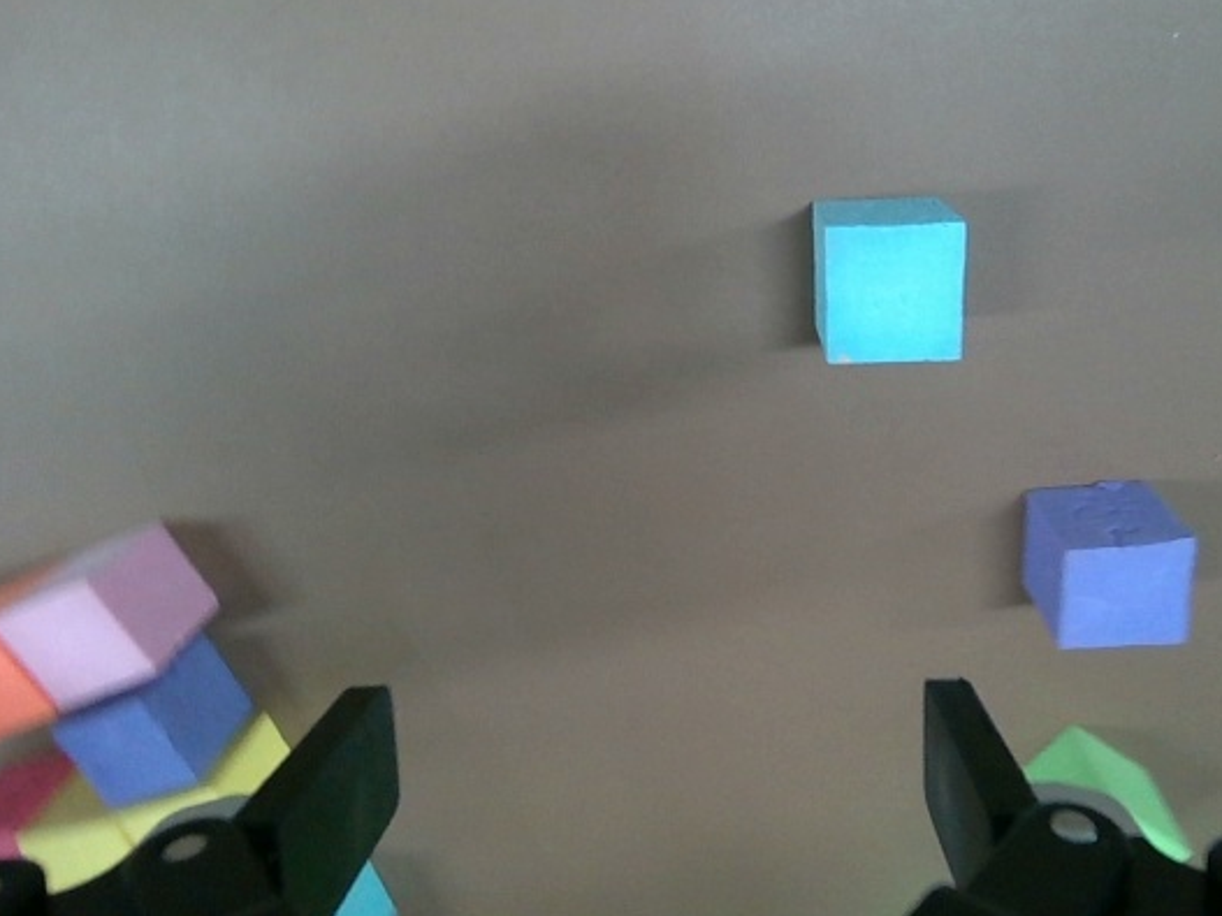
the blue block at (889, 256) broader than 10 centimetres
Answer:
no
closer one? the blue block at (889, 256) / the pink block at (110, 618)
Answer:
the blue block
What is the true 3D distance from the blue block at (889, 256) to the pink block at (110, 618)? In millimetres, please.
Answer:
416 millimetres
